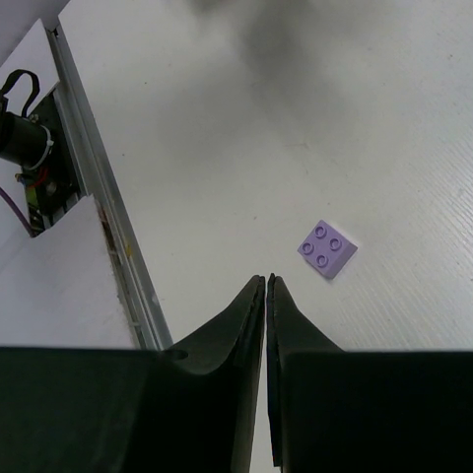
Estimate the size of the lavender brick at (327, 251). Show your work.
True size: about 3.5 cm
Endpoints: (308, 236), (344, 264)
Size in pixels = sqrt((344 - 308)^2 + (264 - 236)^2) = 46 px
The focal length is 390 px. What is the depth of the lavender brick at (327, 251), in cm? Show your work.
Distance = focal length * true size / size in pixels = 390 * 3.5 / 46 = 29.7 cm
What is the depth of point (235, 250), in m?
0.357
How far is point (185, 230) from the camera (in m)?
0.393
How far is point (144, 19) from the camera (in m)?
0.523
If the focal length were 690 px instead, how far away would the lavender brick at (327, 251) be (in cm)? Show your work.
Distance = focal length * true size / size in pixels = 690 * 3.5 / 46 = 52.5 cm
